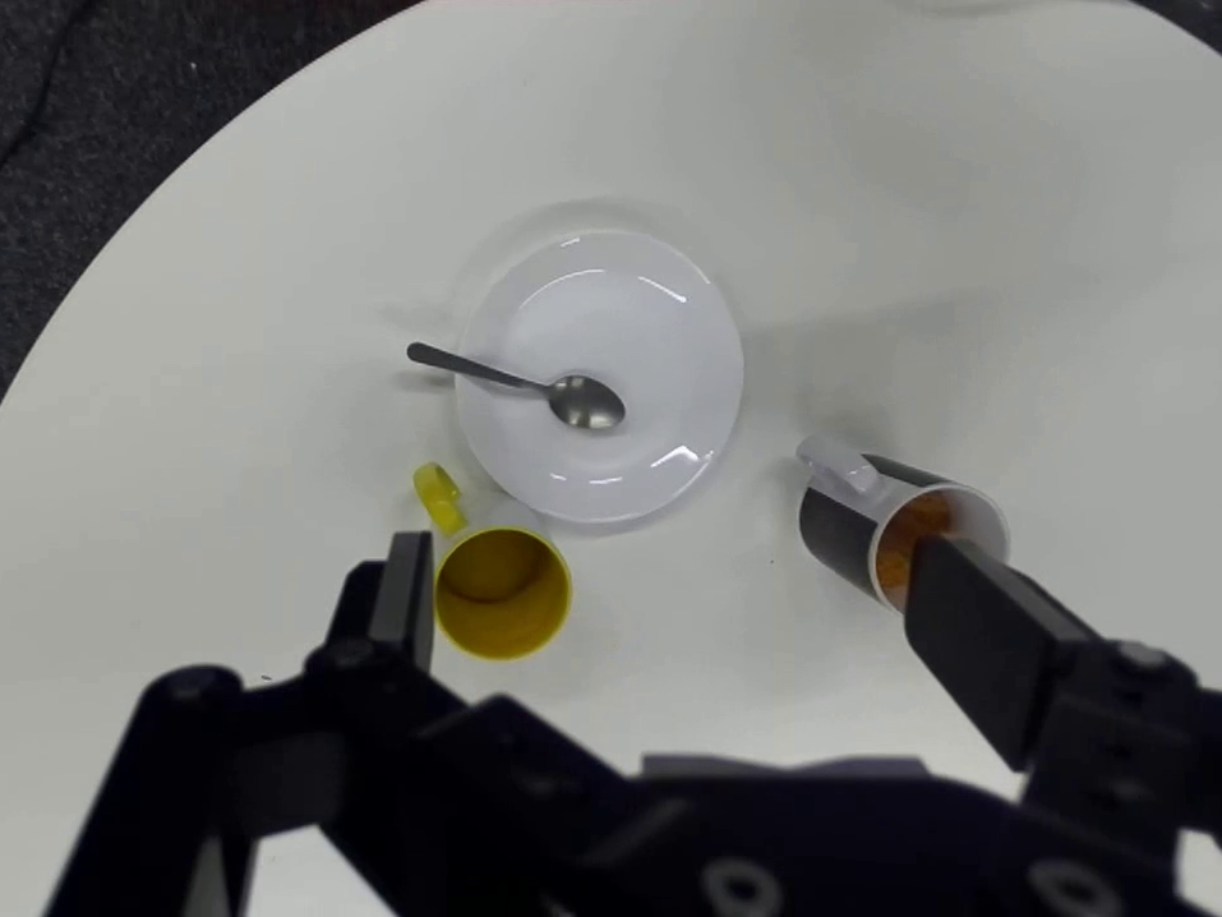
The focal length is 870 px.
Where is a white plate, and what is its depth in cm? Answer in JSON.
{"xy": [672, 328], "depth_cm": 57.4}
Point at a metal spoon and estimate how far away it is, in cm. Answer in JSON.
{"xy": [588, 401], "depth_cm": 57.6}
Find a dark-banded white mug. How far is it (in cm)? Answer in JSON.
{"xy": [839, 528], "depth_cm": 55.5}
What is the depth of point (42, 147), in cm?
122.1
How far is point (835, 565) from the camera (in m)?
0.569
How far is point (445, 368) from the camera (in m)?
0.556
